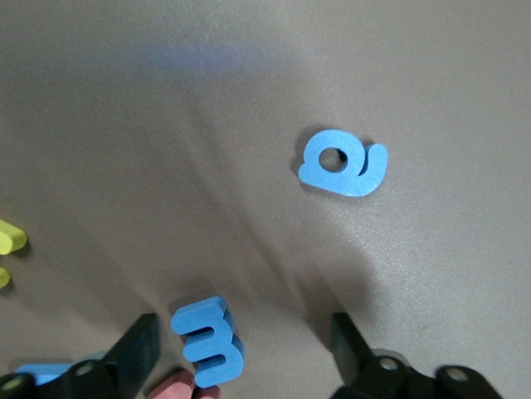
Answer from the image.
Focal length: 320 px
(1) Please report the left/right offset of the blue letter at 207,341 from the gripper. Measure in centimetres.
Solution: 1.5 cm left
